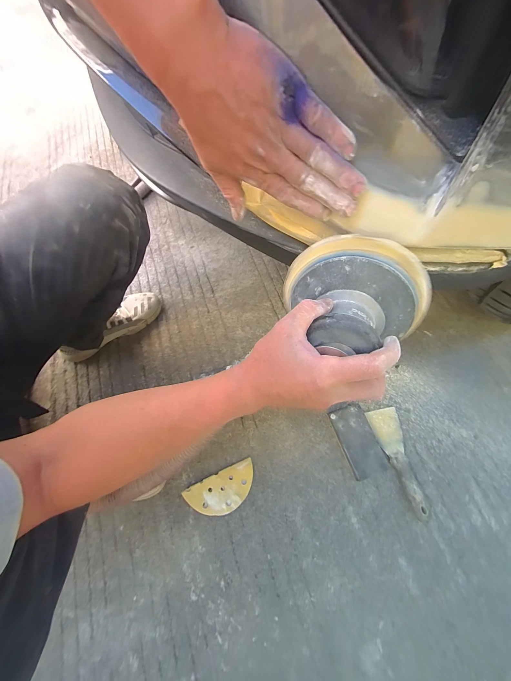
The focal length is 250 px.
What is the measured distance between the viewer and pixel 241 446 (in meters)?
0.522

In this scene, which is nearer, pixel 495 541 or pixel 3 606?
pixel 3 606

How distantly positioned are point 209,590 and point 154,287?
662 mm

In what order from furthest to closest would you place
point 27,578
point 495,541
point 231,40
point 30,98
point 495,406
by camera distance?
point 30,98, point 495,406, point 495,541, point 27,578, point 231,40

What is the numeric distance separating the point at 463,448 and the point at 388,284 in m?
0.481

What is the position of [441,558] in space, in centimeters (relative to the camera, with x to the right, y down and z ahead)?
(32.2, 37.8, 43.4)

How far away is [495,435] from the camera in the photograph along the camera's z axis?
0.506 m

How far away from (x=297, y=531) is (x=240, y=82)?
0.610 m

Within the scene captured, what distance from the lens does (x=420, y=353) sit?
22.73 inches

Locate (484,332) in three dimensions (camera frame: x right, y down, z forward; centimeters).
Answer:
(54.0, -1.9, 59.0)

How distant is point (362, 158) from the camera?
204 mm

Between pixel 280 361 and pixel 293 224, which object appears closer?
pixel 280 361

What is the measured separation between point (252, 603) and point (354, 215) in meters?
0.597

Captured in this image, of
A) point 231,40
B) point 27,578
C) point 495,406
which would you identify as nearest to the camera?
point 231,40

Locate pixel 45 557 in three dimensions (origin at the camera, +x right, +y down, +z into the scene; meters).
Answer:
(-0.208, 0.214, 0.248)

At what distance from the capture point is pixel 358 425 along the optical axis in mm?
501

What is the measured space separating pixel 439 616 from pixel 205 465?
45.7cm

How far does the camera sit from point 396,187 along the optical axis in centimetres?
20.9

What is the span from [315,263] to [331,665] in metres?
0.609

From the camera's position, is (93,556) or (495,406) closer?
(93,556)

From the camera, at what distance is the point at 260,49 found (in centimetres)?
17.2

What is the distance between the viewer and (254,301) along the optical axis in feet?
2.136

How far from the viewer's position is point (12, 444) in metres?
0.240
